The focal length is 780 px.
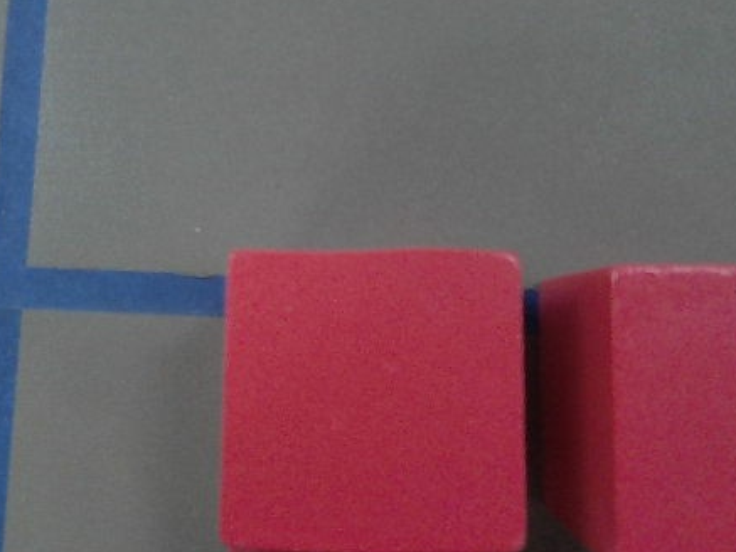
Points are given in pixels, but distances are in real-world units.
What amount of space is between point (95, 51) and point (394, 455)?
12.3 cm

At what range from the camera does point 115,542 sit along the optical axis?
179 millimetres

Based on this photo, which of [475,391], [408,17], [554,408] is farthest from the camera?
[408,17]

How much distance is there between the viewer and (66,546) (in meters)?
0.178

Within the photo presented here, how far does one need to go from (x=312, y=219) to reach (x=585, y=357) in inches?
2.76

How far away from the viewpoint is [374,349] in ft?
0.437

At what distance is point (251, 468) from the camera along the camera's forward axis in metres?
0.132

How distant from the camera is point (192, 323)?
0.182 metres

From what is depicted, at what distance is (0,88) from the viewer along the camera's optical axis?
0.606ft

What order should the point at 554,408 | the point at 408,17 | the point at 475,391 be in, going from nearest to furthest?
1. the point at 475,391
2. the point at 554,408
3. the point at 408,17

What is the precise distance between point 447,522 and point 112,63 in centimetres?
13.1

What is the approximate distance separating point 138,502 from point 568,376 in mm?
100

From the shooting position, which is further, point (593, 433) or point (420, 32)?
point (420, 32)

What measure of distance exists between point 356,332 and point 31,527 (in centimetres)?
10.1

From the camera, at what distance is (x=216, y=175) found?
7.27 inches

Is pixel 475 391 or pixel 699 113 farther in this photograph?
pixel 699 113

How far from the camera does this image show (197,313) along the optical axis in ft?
0.598

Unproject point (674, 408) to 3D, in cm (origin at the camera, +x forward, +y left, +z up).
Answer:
(13.4, -5.0, -2.2)

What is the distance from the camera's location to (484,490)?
132 millimetres

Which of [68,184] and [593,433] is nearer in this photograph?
[593,433]

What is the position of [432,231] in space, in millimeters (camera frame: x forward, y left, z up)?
(185, -15, 11)

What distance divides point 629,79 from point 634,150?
0.056ft

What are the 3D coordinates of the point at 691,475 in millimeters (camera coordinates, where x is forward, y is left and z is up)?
(133, -52, -32)
